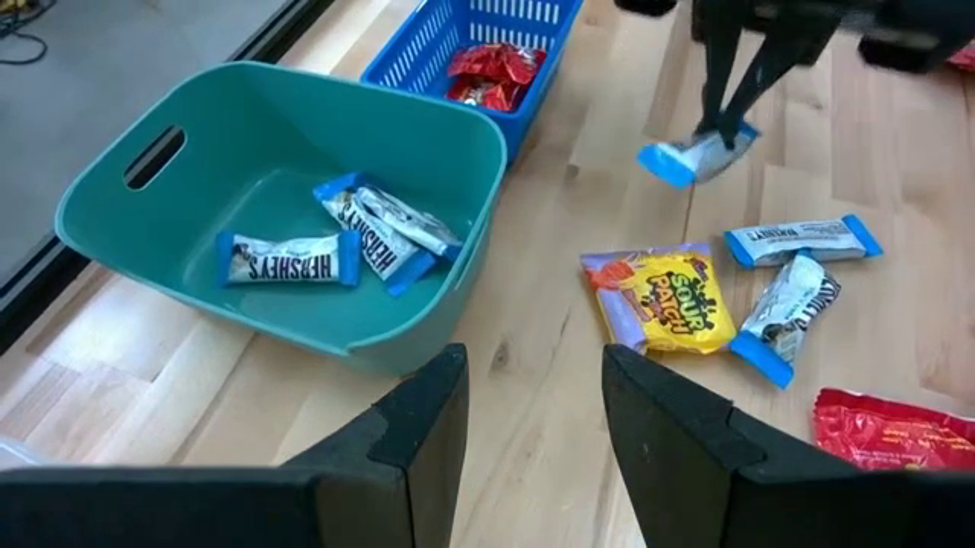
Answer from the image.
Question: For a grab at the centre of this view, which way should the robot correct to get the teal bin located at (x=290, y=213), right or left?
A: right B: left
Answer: B

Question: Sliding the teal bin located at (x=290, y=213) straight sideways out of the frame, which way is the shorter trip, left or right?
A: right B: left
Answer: B

